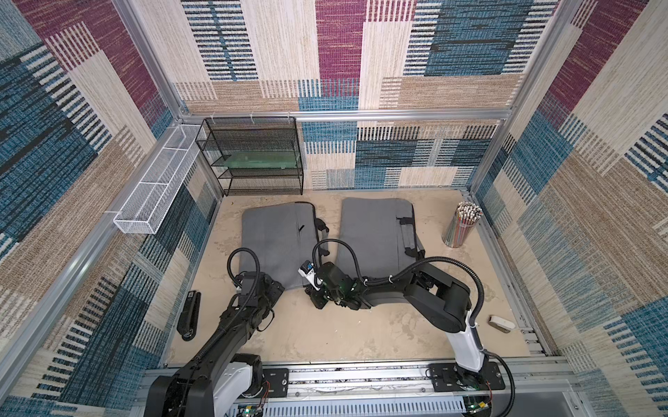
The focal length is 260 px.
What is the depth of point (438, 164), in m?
1.17
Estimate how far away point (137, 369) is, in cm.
74.8
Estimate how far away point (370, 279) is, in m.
0.69
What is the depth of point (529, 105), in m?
0.90
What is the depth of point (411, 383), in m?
0.75
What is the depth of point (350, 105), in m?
0.95
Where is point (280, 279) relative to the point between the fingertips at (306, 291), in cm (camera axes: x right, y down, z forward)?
-9.2, -3.7, 1.7
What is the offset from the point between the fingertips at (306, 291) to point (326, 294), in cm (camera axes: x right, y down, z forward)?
7.6, -2.3, -11.9
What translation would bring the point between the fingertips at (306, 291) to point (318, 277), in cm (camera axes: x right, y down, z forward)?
5.5, -8.9, -17.8
